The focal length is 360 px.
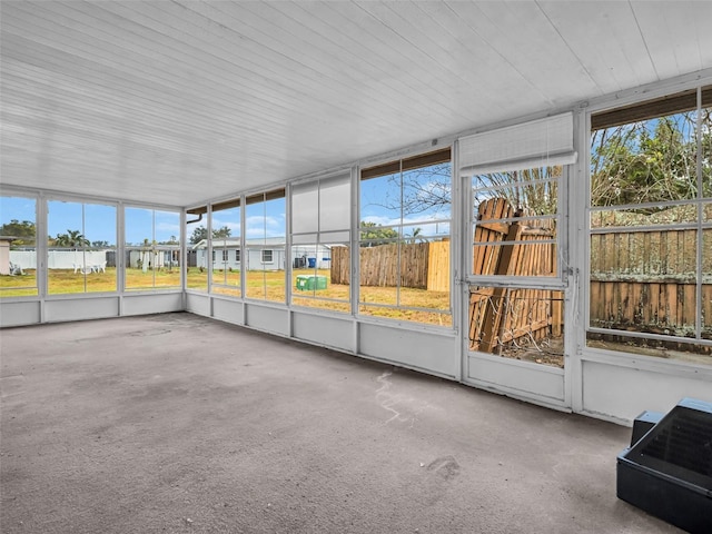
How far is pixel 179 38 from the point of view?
2.28 metres

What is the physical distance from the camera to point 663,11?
2016 millimetres

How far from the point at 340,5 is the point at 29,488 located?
321 cm

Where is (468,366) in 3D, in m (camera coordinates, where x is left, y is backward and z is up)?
(-1.21, -3.91, -1.07)

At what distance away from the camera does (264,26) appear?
2.15 m

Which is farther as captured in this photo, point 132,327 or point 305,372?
point 132,327

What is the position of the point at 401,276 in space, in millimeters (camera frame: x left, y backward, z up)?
(-580, -4688, -122)

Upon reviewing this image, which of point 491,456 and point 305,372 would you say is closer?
point 491,456

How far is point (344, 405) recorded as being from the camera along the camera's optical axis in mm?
3334

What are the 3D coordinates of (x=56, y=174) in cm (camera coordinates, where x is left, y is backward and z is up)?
(489, -594, 151)

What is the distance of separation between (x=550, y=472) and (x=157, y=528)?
2.24 m

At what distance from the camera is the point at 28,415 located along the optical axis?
10.1ft

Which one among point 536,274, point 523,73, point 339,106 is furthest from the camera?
point 536,274

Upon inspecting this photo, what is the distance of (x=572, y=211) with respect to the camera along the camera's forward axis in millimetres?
3203

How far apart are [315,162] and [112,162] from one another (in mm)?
2940

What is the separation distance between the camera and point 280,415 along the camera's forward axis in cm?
312

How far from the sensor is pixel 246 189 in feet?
23.8

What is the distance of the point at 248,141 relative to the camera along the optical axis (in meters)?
4.35

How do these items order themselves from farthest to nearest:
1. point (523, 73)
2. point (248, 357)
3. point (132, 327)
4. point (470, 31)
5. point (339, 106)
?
1. point (132, 327)
2. point (248, 357)
3. point (339, 106)
4. point (523, 73)
5. point (470, 31)

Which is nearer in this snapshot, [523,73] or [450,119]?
[523,73]

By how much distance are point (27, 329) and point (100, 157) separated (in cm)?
411

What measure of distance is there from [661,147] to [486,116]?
147cm

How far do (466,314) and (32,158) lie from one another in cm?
609
